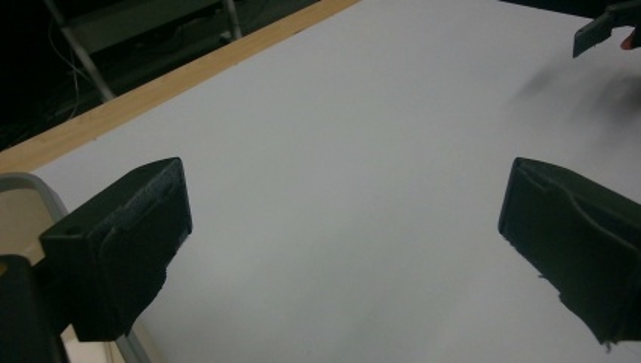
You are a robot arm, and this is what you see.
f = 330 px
Q: What is the depth value of the spot at (519, 31) in inches?
A: About 18.5 in.
Q: how far behind the spot at (222, 176), depth-wise, is the spot at (49, 23) in inches?
A: Depth difference is 41.1 in.
Q: The spot at (519, 241) is how far from the camera in inches?
A: Depth: 3.2 in.
Q: Could you figure out which of the spot at (414, 158) and the spot at (478, 289) is farther away?
A: Probably the spot at (414, 158).
Q: Tell me how far it is between the spot at (519, 31) and the spot at (109, 176). I need it in inches.
A: Around 22.1 in, point to point.
